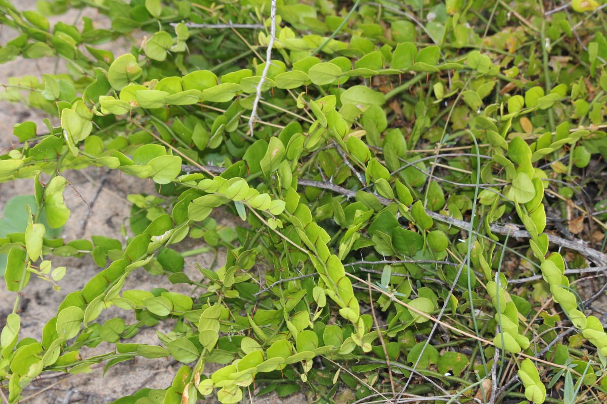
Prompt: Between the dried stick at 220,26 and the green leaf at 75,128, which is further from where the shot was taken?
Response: the dried stick

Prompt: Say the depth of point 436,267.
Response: about 56.2 centimeters

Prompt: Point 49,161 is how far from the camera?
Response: about 54.7 centimeters

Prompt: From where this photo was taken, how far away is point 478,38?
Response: about 67.2 centimeters

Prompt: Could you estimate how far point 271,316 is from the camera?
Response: about 55.1 centimeters

